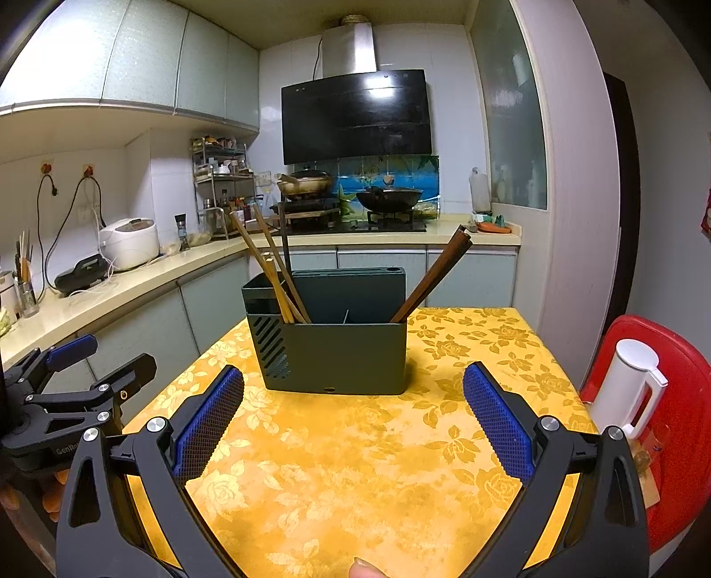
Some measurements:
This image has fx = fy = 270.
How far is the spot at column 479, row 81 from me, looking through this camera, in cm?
112.5 centimeters
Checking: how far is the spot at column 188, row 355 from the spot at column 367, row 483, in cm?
87.2 centimeters
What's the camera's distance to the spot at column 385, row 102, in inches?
47.8 inches
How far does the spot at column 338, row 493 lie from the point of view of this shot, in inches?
8.6 inches
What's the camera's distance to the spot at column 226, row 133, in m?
1.324 meters
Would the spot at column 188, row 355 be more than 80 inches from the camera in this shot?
nope
